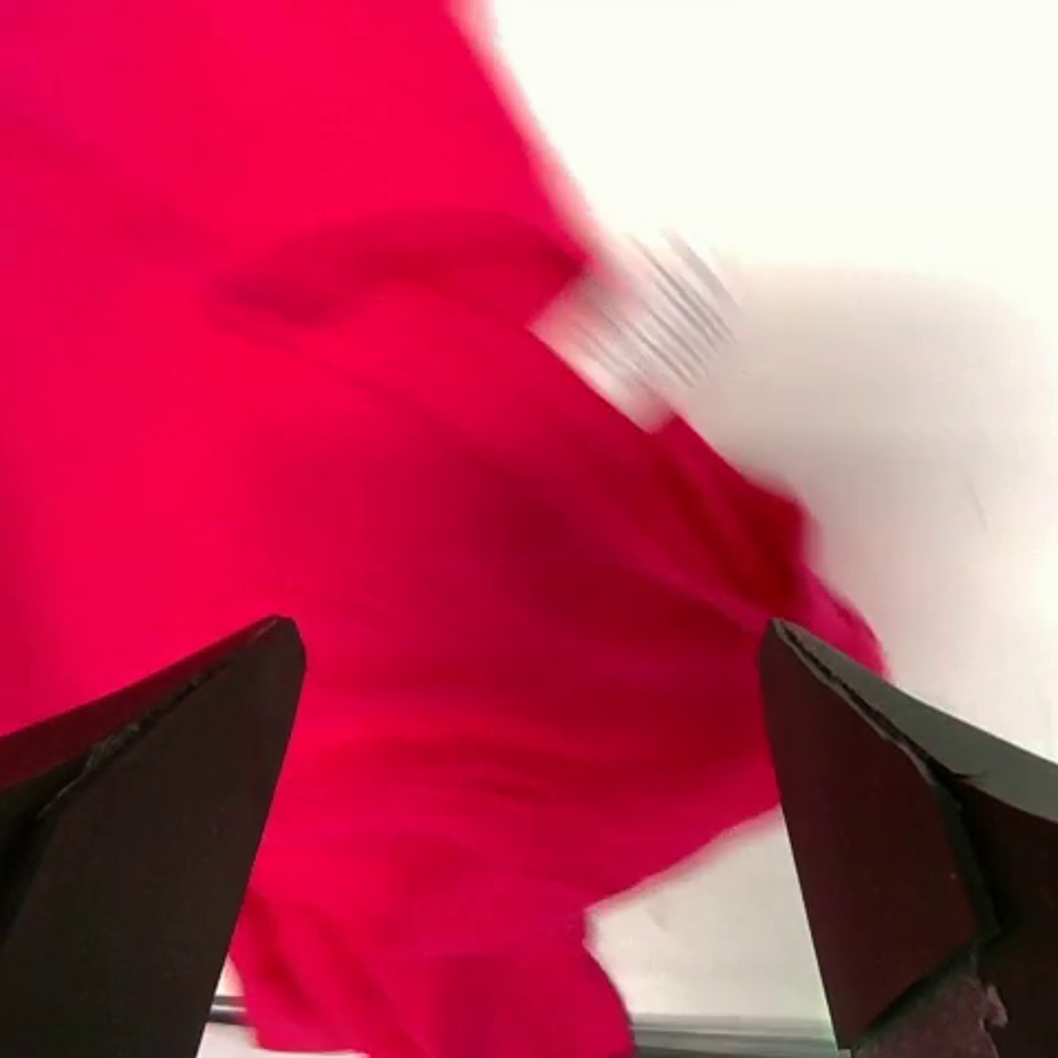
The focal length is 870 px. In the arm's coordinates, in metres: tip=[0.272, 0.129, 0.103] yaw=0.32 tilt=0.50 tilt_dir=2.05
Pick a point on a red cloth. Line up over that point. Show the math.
Red cloth: at (214, 263)
Going straight down, the gripper lands at: (572, 476)
Offset right in the picture ≈ -0.091 m
Offset up in the picture ≈ 0.054 m
Picture right, in the arm's axes = (cos(yaw), sin(yaw)) = (cos(0.32), sin(0.32)) = (0.949, 0.315)
Picture up, in the arm's axes = (-sin(yaw), cos(yaw)) = (-0.315, 0.949)
Move = offset right × picture right + offset up × picture up = -0.091 × (0.949, 0.315) + 0.054 × (-0.315, 0.949) = (-0.103, 0.023) m
Goal = tip + move = (0.272, 0.129) + (-0.103, 0.023) = (0.169, 0.152) m
Distance to move = √((-0.103)² + 0.023²) = 0.106 m
Lined up to begin with (within 0.02 m)? 0.106 ≥ 0.02, so no
